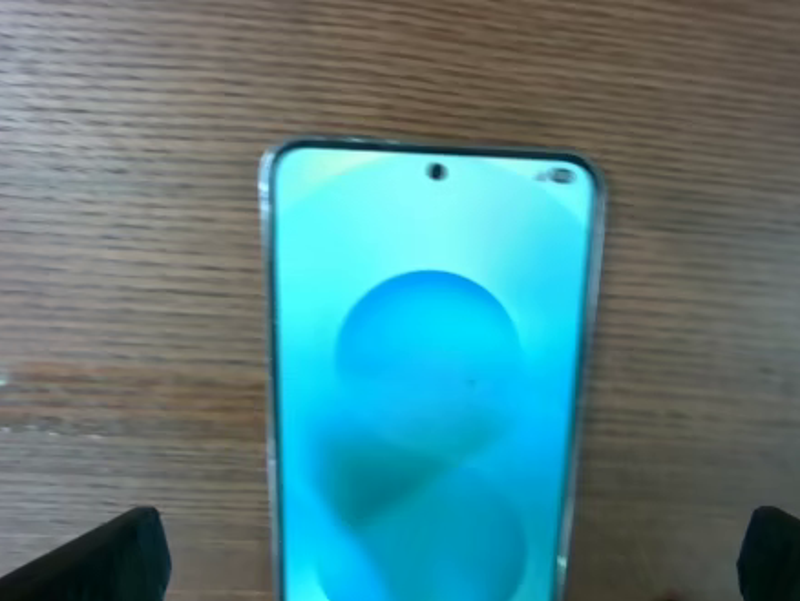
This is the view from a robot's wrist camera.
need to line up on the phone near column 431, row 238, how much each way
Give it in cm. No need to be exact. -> left: 1; up: 3
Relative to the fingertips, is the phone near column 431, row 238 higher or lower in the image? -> higher
